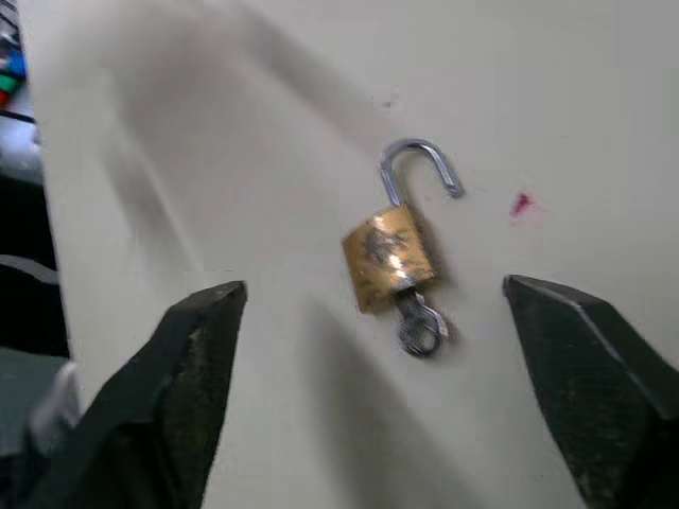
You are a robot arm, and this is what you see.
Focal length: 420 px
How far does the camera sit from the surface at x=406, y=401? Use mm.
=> 103 mm
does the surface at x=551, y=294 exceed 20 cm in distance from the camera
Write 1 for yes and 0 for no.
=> 0
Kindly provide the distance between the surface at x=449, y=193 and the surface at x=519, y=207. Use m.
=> 0.019 m
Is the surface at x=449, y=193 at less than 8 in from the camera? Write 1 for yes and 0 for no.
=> 1
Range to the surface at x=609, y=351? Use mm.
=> 64 mm
